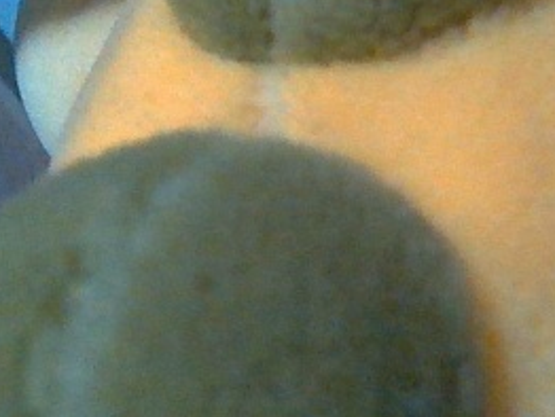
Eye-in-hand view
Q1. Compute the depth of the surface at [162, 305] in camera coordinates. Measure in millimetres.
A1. Approx. 63mm.

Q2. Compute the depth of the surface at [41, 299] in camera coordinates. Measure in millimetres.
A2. Approx. 66mm.

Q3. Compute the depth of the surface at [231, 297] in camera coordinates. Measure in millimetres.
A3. Approx. 63mm.

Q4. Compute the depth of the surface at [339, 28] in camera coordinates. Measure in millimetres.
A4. Approx. 64mm.

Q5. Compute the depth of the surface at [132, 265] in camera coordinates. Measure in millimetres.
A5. Approx. 65mm.

